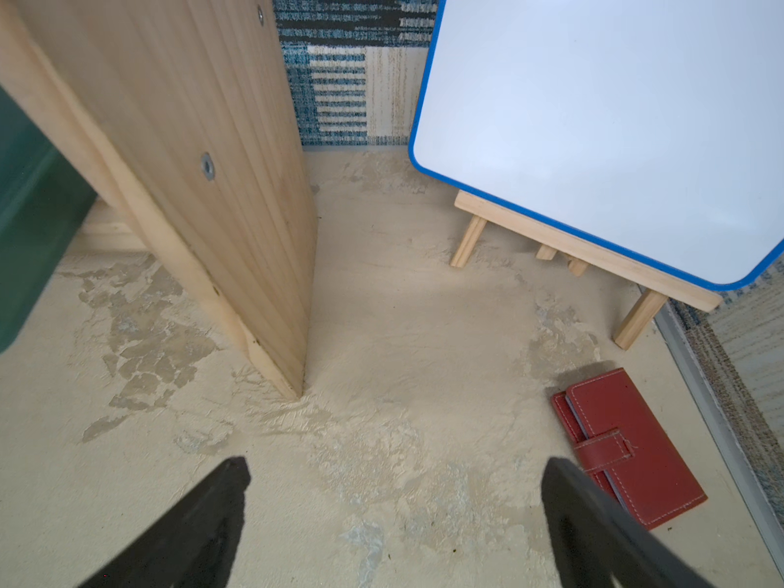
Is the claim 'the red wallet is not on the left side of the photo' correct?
yes
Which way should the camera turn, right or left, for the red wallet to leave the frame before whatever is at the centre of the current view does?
left
